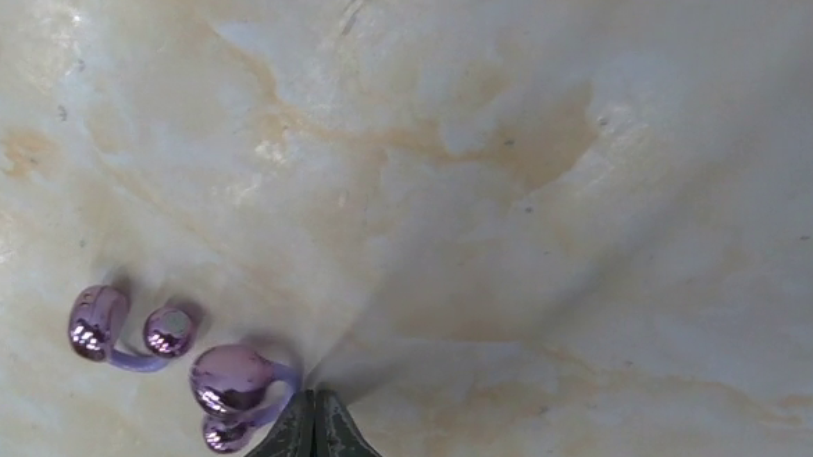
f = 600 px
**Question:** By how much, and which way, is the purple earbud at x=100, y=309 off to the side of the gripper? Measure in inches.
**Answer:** Left by 2.0 inches.

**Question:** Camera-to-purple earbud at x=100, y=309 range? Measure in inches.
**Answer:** 5.5 inches.

